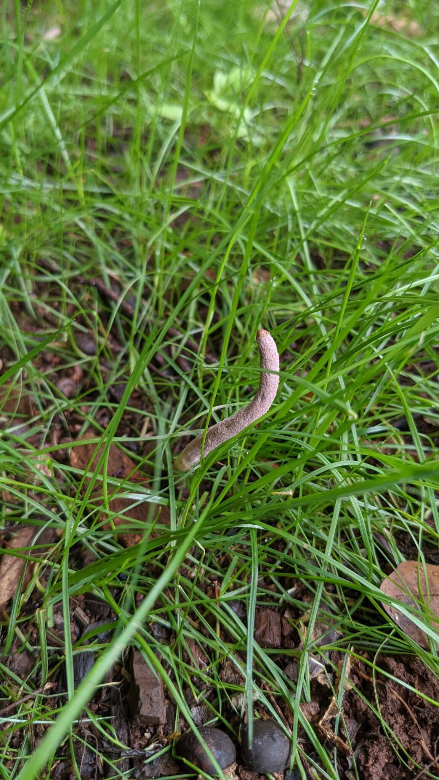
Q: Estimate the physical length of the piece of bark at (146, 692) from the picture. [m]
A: 0.032 meters.
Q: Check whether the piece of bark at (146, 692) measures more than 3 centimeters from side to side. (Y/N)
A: N.
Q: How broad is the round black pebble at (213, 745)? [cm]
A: 2.4 centimeters.
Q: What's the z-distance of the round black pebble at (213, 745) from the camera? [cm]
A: 24.6 centimeters.
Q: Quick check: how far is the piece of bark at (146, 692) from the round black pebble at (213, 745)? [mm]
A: 34 millimeters.
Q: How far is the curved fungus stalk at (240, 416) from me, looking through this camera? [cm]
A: 25.2 centimeters.
